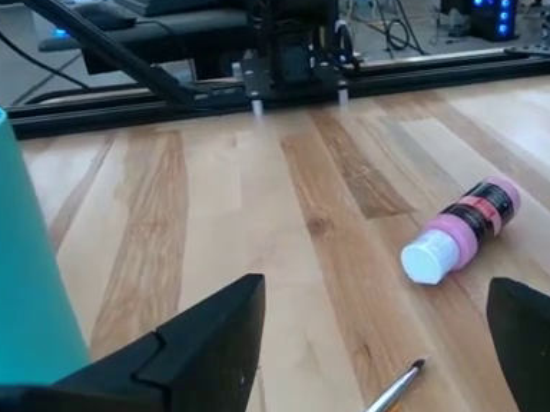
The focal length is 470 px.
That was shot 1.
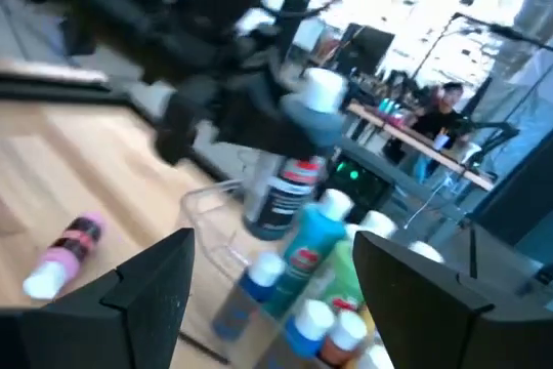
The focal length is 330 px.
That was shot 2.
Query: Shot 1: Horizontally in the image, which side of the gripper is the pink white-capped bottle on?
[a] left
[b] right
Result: [b]
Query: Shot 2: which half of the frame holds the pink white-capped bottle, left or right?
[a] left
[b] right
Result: [a]
